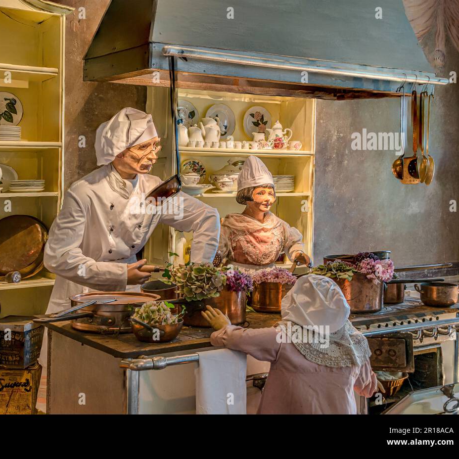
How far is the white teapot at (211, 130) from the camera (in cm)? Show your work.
Opposite edges: (210, 117), (210, 142)
Physical size ≈ 18.8 cm
Apparent size = 142 - 117 = 25 px
Focal length ≈ 670 px
Distance from the camera = focal length · physical size / apparent size = 670 · 18.8 / 25 = 503.8 cm
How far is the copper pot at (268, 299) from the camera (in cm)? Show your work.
Opposite edges: (253, 287), (291, 287)
Physical size ≈ 18.0 cm
Apparent size = 291 - 253 = 38 px
Distance from the camera = focal length · physical size / apparent size = 670 · 18.0 / 38 = 317.4 cm
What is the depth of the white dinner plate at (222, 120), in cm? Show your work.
Opposite edges: (211, 105), (232, 133)
Physical size ≈ 28.2 cm
Apparent size = √((232 - 211)² + (133 - 105)²) = 35 px
Distance from the camera = focal length · physical size / apparent size = 670 · 28.2 / 35 = 539.8 cm
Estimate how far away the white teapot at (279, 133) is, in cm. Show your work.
Opposite edges: (278, 120), (278, 149)
Physical size ≈ 22.9 cm
Apparent size = 149 - 120 = 29 px
Distance from the camera = focal length · physical size / apparent size = 670 · 22.9 / 29 = 529.1 cm
